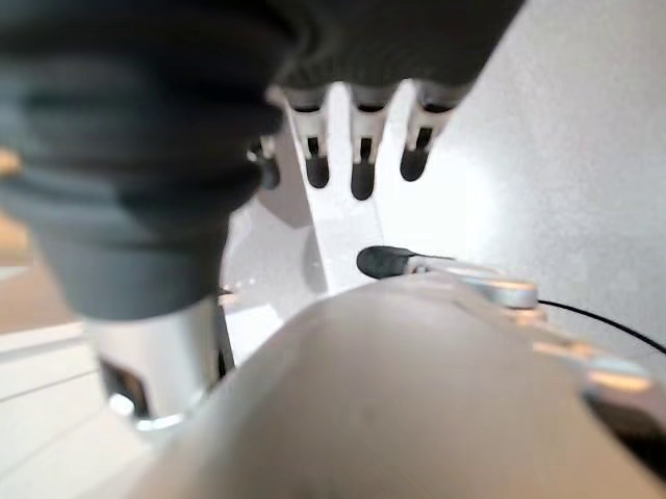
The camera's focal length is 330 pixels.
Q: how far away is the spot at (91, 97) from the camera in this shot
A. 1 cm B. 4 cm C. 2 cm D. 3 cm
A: B
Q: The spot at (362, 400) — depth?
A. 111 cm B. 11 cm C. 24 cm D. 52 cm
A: B
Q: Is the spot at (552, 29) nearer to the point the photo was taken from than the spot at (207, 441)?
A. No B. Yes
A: A
